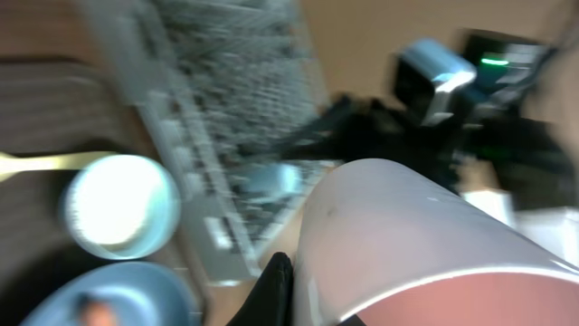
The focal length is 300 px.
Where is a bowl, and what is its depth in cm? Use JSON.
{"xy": [121, 196], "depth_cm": 36.7}
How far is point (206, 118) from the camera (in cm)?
51.7
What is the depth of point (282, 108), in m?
0.752
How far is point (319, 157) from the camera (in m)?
0.258
